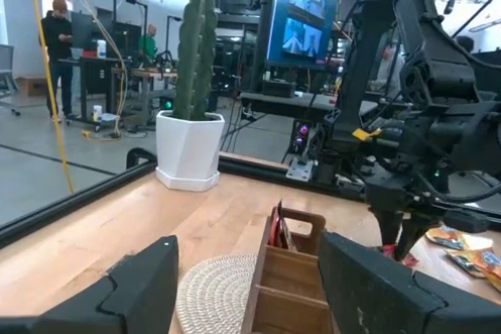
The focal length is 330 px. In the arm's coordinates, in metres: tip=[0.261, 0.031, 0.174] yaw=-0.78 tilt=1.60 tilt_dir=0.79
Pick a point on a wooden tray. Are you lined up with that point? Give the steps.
Wooden tray: at (285, 322)
Where the gripper would land if lowered straight down: below the picture
Offset right in the picture ≈ 0.074 m
Offset up in the picture ≈ 0.147 m
Picture right, in the arm's axes = (cos(yaw), sin(yaw)) = (cos(-0.78), sin(-0.78)) = (0.711, -0.703)
Picture up, in the arm's axes = (-sin(yaw), cos(yaw)) = (0.703, 0.711)
Move = offset right × picture right + offset up × picture up = 0.074 × (0.711, -0.703) + 0.147 × (0.703, 0.711) = (0.156, 0.052) m
New position = tip + move = (0.261, 0.031) + (0.156, 0.052) = (0.417, 0.083) m
Distance to move = √(0.156² + 0.052²) = 0.164 m
Lined up (within 0.02 m)? 0.164 ≥ 0.02, so no
